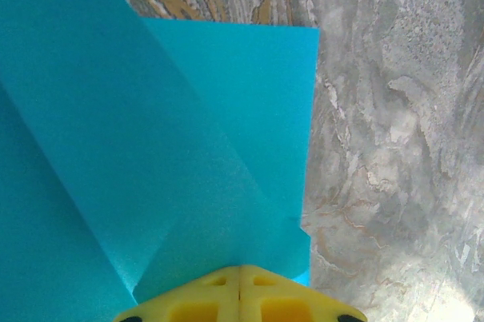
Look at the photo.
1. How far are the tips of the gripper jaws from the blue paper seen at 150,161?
around 1.9 inches
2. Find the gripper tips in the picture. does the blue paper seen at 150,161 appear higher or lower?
higher
